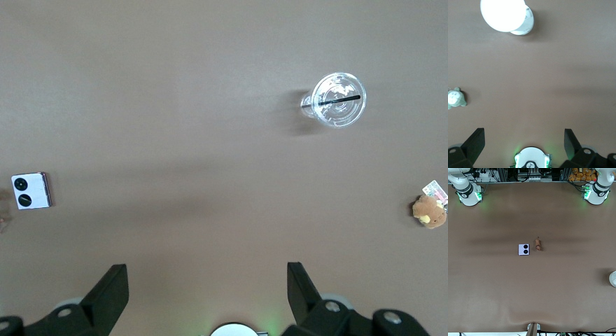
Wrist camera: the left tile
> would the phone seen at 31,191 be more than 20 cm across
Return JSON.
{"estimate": false}
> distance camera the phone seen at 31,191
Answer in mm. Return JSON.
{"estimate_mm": 638}
